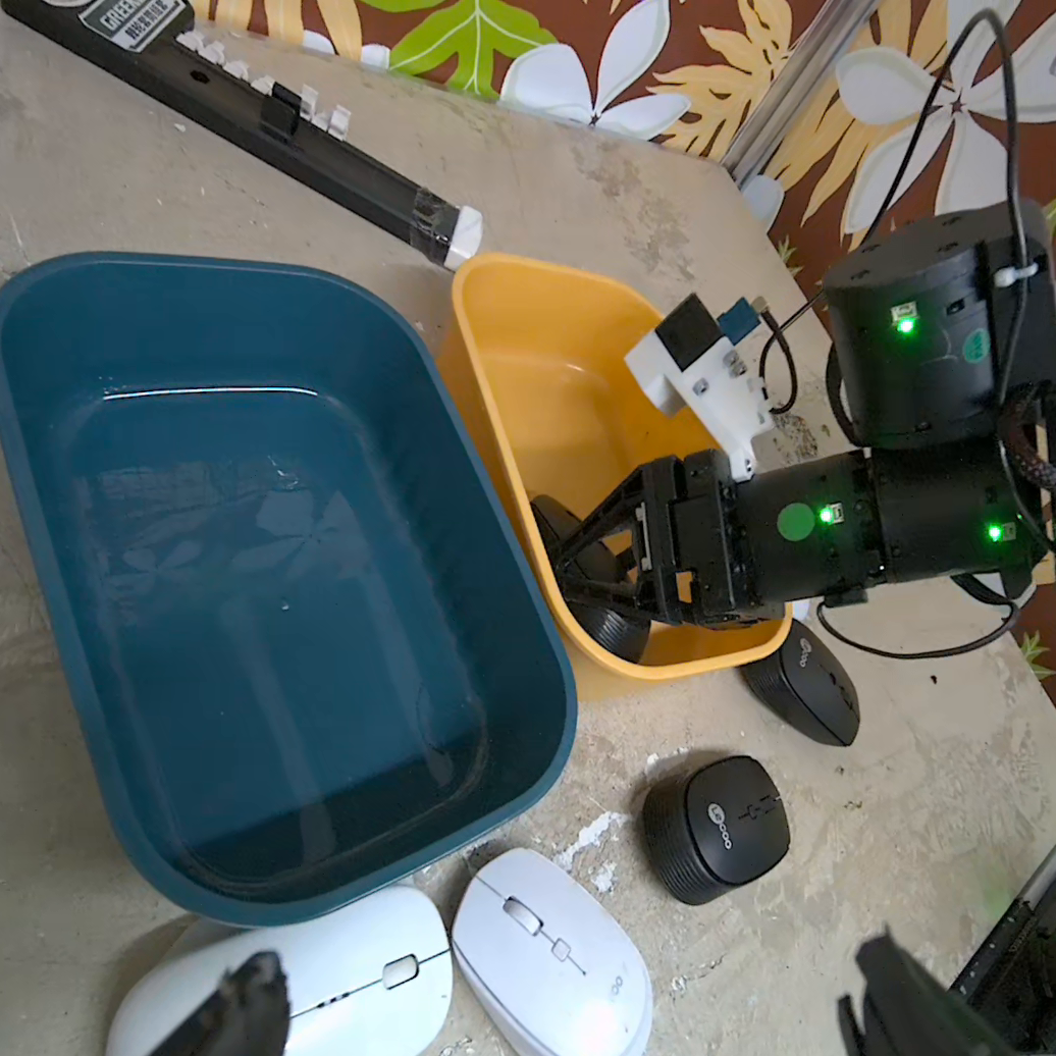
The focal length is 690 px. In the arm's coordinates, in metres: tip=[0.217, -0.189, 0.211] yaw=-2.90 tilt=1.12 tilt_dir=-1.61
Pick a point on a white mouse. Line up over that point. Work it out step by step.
White mouse: at (346, 986)
Where the gripper would land: (319, 1037)
Offset right in the image: about 0.006 m
Offset up in the image: about 0.014 m
Image right, in the arm's axes = (cos(yaw), sin(yaw)) = (cos(-2.90), sin(-2.90)) = (-0.971, -0.239)
Image up, in the arm's axes = (-sin(yaw), cos(yaw)) = (0.239, -0.971)
Move = offset right * image right + offset up * image up = 0.006 * (-0.971, -0.239) + 0.014 * (0.239, -0.971) = (-0.002, -0.015) m
Goal = tip + move = (0.217, -0.189) + (-0.002, -0.015) = (0.215, -0.204) m
Length of the move = sqrt((-0.002)^2 + (-0.015)^2) = 0.015 m
Lined up already (within 0.02 m)? 0.015 < 0.02, so yes
